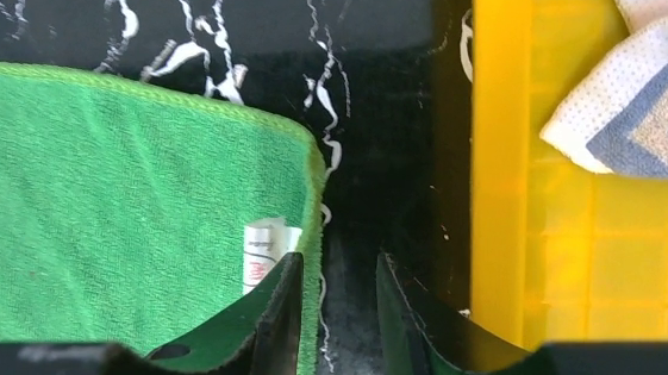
1. How far away along the pointing direction is the yellow bin at x=584, y=255 from the gripper fingertips, in centimetres? No need to be exact.
1 cm
2. How far away along the pointing direction is the green microfibre towel at x=110, y=192 from the gripper fingertips, in centimetres? No need to be exact.
4 cm
3. Is the green microfibre towel at x=110, y=192 on the gripper's line, within 4 cm? (yes/no)
No
4. Should the hand be moved left or right to match up with the yellow bin at x=584, y=255?
Right
